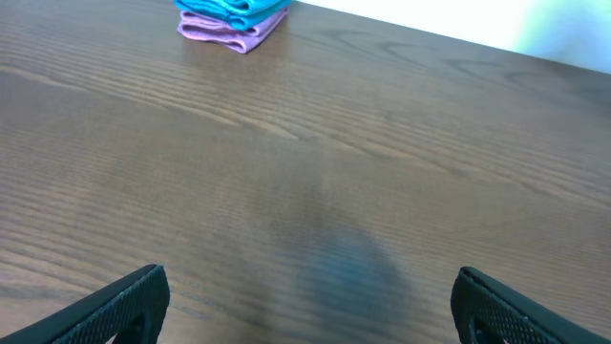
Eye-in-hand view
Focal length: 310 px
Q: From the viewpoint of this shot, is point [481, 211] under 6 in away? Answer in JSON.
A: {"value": false}
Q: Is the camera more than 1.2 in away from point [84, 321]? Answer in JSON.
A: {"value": true}
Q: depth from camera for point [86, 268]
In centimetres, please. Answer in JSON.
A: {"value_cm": 20.6}
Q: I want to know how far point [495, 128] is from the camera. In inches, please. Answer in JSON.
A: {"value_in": 15.4}
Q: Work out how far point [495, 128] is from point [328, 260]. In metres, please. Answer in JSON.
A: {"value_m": 0.297}
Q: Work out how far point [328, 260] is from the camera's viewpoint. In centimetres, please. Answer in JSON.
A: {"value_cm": 23.7}
